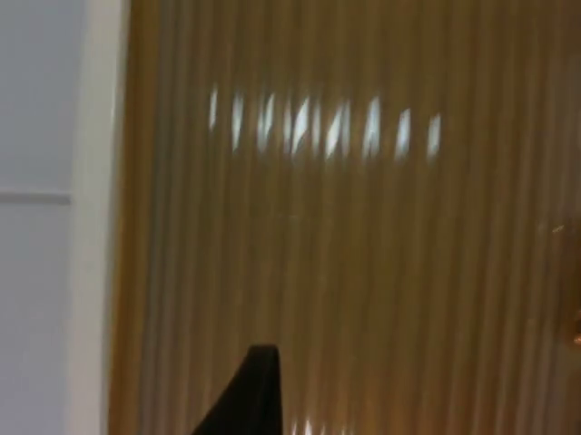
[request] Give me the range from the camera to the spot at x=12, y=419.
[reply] 0.41m.
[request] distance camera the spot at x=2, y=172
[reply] 0.40m.
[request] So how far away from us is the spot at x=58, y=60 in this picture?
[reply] 0.38m.
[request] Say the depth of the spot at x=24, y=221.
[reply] 0.40m.
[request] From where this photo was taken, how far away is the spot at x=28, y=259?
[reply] 0.40m.
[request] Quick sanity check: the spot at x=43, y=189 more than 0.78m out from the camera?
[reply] No.
